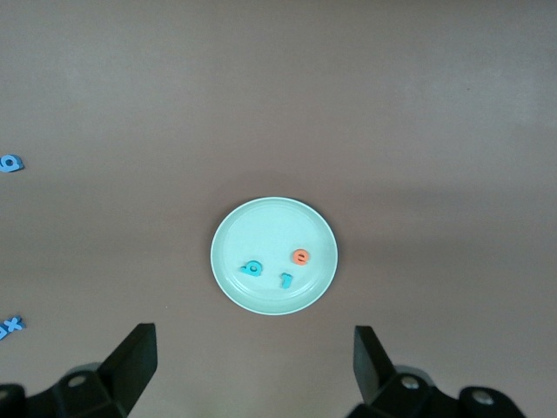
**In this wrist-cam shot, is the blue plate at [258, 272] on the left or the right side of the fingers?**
left

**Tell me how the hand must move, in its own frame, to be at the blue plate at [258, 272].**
0.9 in to the left, 3.3 in down and 14.9 in forward.

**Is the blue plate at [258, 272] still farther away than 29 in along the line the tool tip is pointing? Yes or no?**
No.

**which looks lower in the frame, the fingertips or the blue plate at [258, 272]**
The fingertips.

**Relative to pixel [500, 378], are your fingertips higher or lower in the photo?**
Higher.

